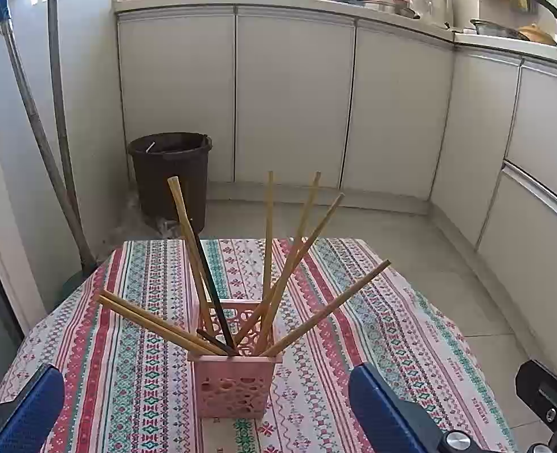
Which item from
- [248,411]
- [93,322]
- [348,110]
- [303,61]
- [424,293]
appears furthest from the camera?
[348,110]

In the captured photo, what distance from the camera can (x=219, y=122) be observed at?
1.185 meters

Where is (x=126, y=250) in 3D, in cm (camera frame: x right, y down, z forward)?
(-25.8, 3.8, 56.0)

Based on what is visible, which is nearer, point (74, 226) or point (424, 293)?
point (74, 226)

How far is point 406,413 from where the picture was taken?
8.1 cm

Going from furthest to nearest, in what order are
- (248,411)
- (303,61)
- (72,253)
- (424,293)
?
(303,61), (424,293), (72,253), (248,411)

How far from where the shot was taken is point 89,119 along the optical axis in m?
0.857

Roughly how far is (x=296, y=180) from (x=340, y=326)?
932 mm

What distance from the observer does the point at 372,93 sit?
3.841 feet

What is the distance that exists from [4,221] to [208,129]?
901 millimetres

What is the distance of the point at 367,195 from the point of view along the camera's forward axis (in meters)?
1.371

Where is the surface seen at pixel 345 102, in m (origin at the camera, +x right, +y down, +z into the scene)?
(0.249, -0.439, 1.184)

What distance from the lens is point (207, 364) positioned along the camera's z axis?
266 mm

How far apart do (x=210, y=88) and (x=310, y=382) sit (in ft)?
3.367

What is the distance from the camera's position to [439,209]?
4.357 ft

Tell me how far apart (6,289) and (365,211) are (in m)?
1.271

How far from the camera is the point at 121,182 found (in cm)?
113.6

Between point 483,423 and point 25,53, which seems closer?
point 483,423

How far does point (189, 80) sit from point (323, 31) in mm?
487

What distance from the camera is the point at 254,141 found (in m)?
1.230

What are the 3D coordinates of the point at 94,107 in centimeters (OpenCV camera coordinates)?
(-51.6, -36.6, 89.1)

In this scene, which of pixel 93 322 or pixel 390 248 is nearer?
pixel 93 322

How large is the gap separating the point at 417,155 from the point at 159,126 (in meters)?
0.973
